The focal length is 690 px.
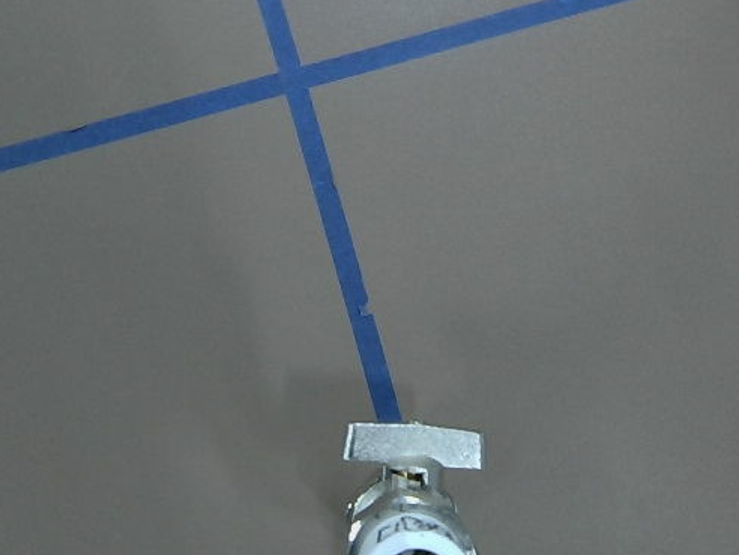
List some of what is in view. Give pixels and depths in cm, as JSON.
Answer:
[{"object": "valve", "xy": [410, 525], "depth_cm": 20.6}]

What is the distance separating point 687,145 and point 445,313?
5.04 inches

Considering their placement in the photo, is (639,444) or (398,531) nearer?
(398,531)

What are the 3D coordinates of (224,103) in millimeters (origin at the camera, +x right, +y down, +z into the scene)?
(-62, -74, 294)

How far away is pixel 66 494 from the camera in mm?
283

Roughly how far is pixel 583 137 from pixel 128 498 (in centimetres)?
24.2

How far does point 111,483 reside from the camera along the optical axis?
283mm

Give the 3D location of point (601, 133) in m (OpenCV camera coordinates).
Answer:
(0.100, -0.062, 0.296)

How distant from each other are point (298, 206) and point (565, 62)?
132 mm

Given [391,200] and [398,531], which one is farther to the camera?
[391,200]

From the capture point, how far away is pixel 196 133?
0.962ft

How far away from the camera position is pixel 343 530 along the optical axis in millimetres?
283

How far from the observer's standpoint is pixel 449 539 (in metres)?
0.202

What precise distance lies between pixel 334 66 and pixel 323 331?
11.3cm

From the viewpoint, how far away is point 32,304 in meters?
0.287

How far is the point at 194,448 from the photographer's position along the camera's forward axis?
0.285 meters

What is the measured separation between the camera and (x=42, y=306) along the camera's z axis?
0.287m
